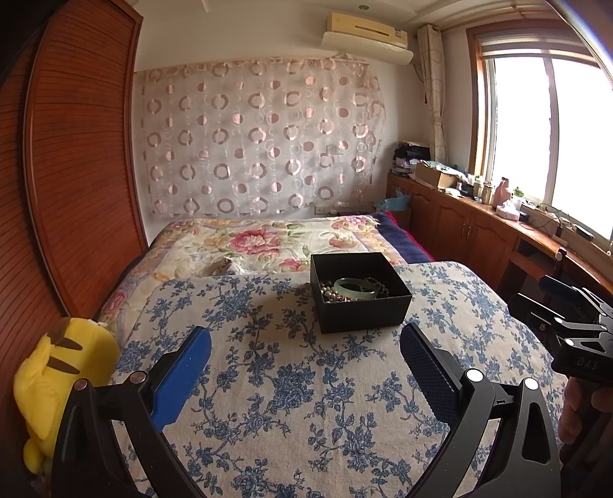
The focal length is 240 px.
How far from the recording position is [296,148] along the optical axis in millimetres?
1935

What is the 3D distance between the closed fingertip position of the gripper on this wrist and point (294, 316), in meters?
0.22

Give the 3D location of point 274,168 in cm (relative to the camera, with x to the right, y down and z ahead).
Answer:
(-28.0, -82.5, 199.1)

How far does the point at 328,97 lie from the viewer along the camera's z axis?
173.9cm

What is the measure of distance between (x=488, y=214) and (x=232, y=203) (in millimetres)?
2051

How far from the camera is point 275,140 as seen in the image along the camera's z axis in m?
1.86

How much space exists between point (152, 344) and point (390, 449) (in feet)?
1.09

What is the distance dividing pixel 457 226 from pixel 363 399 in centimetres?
160.1

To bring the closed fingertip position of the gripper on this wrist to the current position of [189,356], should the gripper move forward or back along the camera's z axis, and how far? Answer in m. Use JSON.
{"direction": "back", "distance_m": 0.050}

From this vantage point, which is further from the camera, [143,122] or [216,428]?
[143,122]

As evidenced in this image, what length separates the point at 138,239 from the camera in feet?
3.51

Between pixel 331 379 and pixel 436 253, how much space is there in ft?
5.69

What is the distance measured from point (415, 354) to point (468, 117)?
7.502ft

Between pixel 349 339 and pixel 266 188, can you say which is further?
pixel 266 188

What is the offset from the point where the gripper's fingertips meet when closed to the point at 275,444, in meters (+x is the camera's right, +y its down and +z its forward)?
(-0.030, 0.145, 0.048)

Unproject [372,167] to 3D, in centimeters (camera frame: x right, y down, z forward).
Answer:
(64.7, -91.3, 212.3)

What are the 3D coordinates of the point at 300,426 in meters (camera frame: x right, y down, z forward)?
(-0.006, 0.169, 0.198)

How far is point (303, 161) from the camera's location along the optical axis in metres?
2.01

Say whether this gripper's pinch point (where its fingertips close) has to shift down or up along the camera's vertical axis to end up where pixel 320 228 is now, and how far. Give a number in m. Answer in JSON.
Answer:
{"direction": "up", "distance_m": 0.223}

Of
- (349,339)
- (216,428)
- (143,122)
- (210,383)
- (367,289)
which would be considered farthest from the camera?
(143,122)

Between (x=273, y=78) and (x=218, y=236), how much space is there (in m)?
1.49

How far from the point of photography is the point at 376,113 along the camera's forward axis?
186.6cm

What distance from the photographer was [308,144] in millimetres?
1940

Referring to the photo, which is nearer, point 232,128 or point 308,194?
point 232,128

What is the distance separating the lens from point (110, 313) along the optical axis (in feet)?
1.90

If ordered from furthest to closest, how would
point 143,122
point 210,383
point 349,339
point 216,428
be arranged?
point 143,122
point 349,339
point 210,383
point 216,428

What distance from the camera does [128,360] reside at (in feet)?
0.78
